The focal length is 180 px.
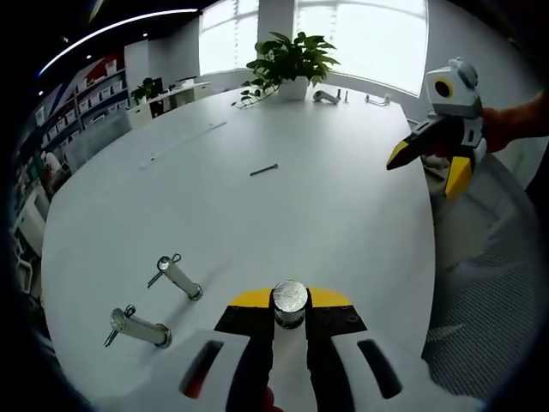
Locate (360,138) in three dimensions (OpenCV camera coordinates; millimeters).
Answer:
(200, -194, 440)

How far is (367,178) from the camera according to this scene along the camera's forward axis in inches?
11.84

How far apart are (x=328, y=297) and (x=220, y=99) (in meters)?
1.086

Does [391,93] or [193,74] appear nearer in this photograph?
[391,93]

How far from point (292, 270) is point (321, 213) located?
3.58 inches

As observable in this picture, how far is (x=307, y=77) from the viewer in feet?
1.940

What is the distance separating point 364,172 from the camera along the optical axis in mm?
315

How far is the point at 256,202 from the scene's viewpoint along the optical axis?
9.66 inches

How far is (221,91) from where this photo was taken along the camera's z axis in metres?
2.771

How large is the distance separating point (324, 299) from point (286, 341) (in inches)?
3.07

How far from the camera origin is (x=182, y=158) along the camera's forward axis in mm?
339

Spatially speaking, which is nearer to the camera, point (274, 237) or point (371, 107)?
point (274, 237)

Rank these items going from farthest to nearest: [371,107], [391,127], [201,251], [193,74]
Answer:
[193,74] → [371,107] → [391,127] → [201,251]

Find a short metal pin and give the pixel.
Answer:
(291,297)

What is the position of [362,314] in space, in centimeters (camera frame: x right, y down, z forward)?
(7.2, 10.1, 14.2)

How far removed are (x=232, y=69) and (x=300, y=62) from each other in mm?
2879

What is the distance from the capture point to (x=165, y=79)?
3.256 metres

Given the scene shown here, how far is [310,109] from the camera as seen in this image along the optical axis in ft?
2.080
